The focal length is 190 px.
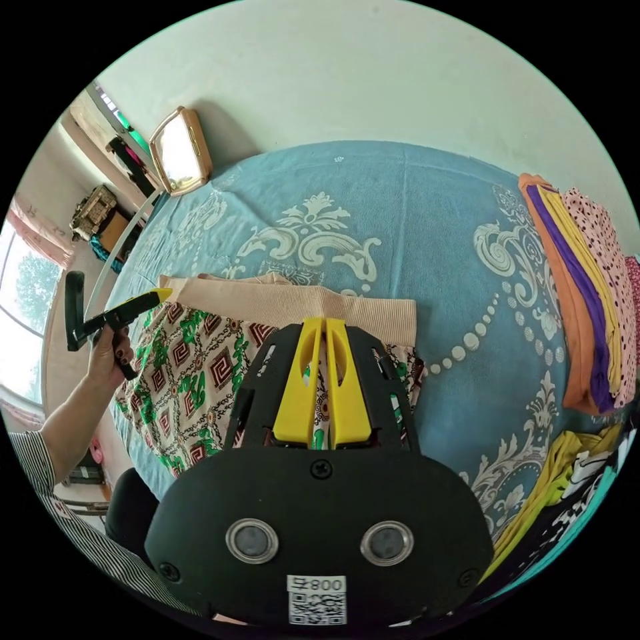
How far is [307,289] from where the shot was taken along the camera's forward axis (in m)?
0.258

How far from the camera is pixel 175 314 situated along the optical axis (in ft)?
1.082

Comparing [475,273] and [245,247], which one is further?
[245,247]

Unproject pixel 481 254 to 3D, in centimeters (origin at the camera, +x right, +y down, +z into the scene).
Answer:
(24.3, -10.7, 20.8)

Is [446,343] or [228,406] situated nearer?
[446,343]

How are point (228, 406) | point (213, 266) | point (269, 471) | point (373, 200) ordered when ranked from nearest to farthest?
point (269, 471) < point (228, 406) < point (373, 200) < point (213, 266)

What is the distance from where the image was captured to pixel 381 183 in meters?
0.297

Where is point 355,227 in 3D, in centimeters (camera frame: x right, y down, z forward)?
(5.9, -16.2, 28.1)

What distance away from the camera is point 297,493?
39 millimetres

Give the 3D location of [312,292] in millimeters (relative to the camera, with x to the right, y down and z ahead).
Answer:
(-9, -46, 254)

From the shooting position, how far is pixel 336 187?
0.325 m

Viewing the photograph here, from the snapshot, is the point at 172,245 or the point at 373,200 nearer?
the point at 373,200

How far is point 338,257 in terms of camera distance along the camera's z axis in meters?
0.272

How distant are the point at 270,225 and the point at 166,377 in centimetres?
36.8

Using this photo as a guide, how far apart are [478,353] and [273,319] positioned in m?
0.271

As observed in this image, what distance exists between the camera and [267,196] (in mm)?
381

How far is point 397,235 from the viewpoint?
25.5 centimetres

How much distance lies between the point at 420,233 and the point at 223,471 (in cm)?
33.1

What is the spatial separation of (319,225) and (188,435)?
1.397 feet

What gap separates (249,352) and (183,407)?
0.575 ft

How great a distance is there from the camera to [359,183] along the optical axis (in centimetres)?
31.2

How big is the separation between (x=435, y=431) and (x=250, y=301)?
0.304m

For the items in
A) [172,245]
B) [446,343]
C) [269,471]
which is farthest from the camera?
[172,245]
